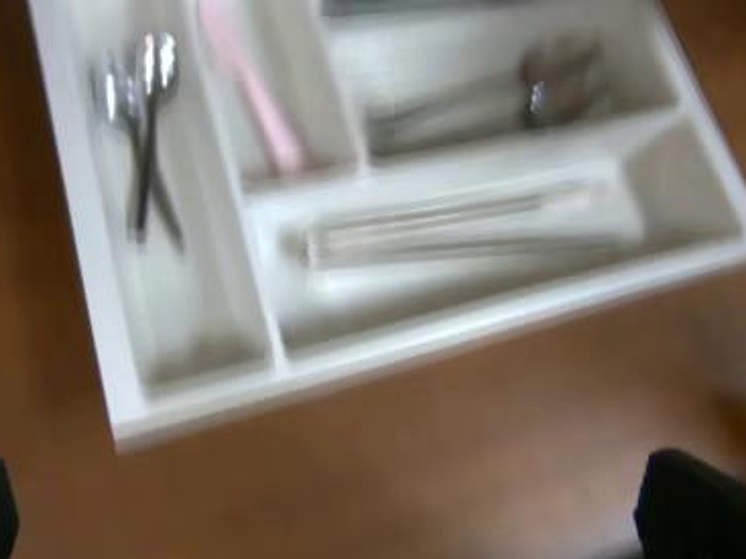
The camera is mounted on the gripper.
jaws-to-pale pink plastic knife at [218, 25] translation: 81 mm left, 12 mm up and 420 mm forward
